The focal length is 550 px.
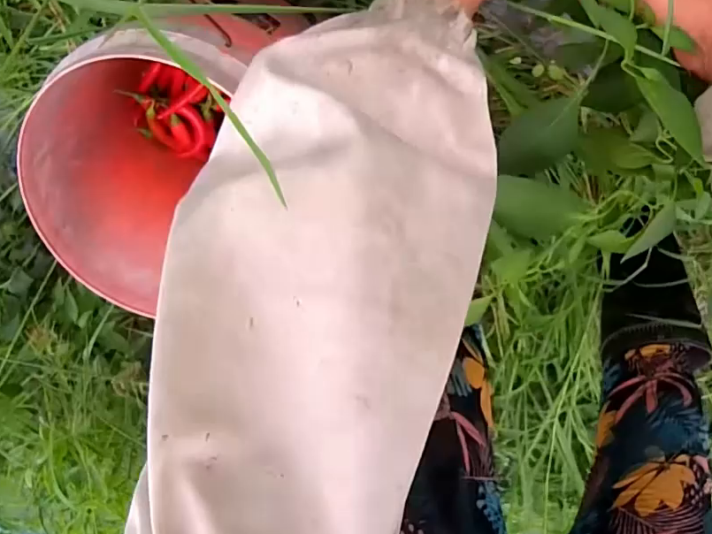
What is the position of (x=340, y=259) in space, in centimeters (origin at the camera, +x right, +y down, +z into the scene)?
(-0.5, -0.3, 19.0)

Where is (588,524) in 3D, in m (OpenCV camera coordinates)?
(0.231, 0.272, 0.486)

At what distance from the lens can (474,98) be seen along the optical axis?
25.5 centimetres

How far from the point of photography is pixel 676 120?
0.735 ft

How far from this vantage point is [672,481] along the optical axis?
451mm

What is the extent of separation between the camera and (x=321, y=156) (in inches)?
8.35

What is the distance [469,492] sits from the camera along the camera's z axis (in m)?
0.46

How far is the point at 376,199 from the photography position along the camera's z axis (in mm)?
199

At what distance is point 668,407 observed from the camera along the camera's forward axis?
49.7cm

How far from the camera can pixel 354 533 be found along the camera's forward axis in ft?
0.53

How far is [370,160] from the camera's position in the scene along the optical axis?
0.20 m
